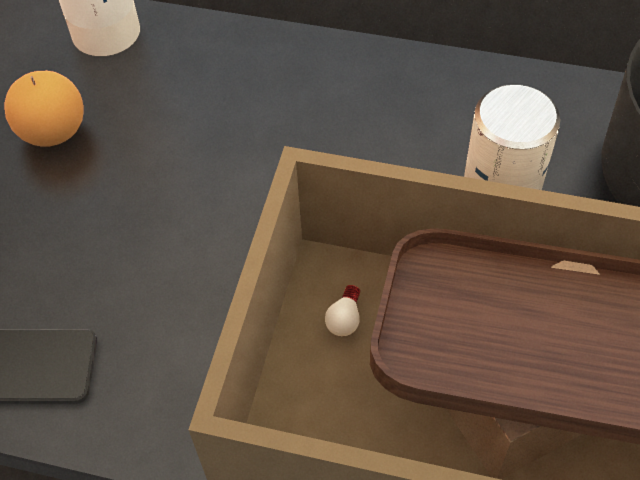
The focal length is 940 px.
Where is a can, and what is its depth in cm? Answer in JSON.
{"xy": [512, 136], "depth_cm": 80.1}
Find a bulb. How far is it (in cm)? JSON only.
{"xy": [344, 313], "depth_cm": 79.8}
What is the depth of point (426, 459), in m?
0.755
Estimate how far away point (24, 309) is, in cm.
84.6
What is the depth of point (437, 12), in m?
1.301
